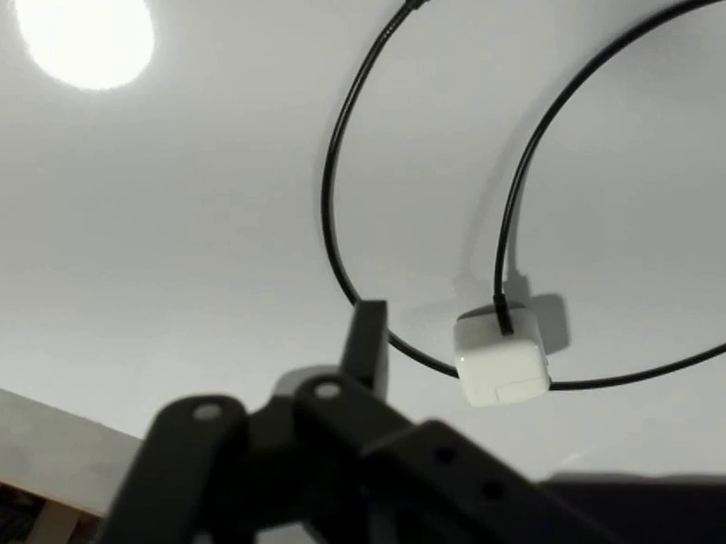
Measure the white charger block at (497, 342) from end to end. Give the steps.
Actual span ≈ 5.2 cm
Edges: (491, 307), (508, 403)
Apparent span = sqrt((508 - 491)^2 + (403 - 307)^2) = 97 px
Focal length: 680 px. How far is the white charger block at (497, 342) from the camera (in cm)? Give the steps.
Depth = focal length * actual span / apparent span = 680 * 5.2 / 97 = 36.5 cm
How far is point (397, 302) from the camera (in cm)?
35.0
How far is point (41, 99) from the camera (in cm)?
27.2
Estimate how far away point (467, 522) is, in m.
0.08
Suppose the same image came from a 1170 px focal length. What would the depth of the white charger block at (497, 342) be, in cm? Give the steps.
Depth = focal length * actual span / apparent span = 1170 * 5.2 / 97 = 62.7 cm
